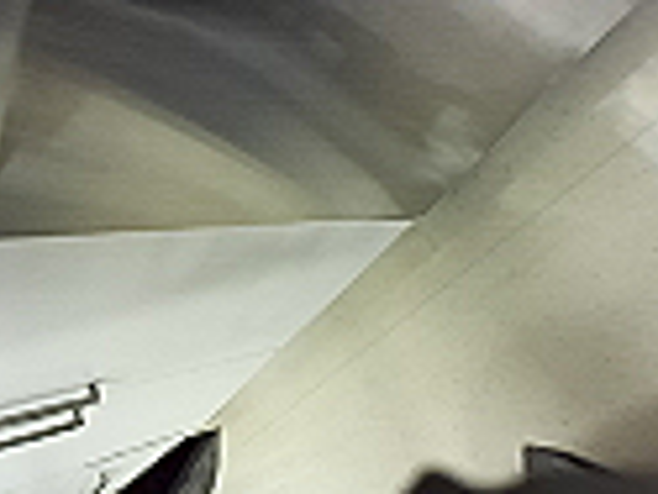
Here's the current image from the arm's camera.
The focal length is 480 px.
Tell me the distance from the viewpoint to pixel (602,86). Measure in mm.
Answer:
Roughly 716 mm from the viewpoint.
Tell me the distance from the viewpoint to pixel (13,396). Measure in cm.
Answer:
I'd estimate 61.9 cm.
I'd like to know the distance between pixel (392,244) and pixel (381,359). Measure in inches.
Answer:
Approximately 9.8 in.
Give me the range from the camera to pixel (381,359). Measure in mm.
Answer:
Roughly 1018 mm from the viewpoint.
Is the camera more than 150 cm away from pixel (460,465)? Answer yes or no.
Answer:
No
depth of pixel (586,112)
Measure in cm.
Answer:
73.0 cm.
